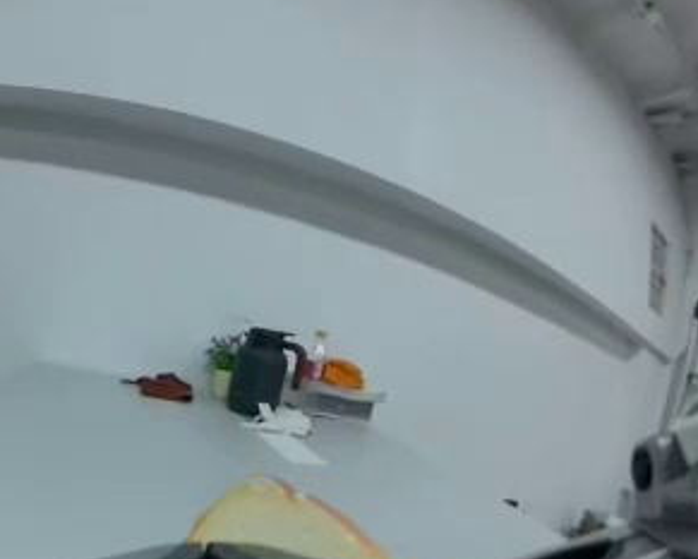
**Question:** Depth to the bread, please. [inches] Just the number.
**Answer:** 5.7

**Question:** How far does pixel column 123, row 293 sit from pixel column 209, row 217 in inches? Just the number.
**Answer:** 12.8

**Question:** Pick the farther one: pixel column 49, row 519 or pixel column 231, row 313.
**Answer:** pixel column 231, row 313

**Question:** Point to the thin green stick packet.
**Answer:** no thin green stick packet visible

